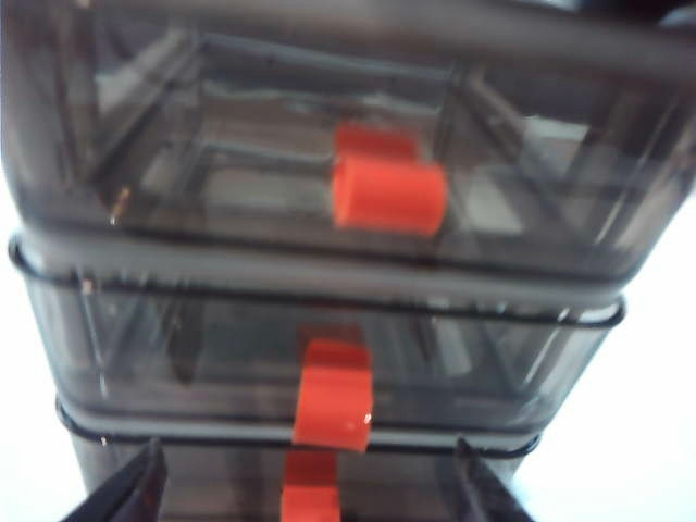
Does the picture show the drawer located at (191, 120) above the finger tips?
Yes.
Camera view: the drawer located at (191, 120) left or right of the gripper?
That's left.
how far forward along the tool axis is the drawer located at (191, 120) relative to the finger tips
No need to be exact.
Estimated 2 centimetres.
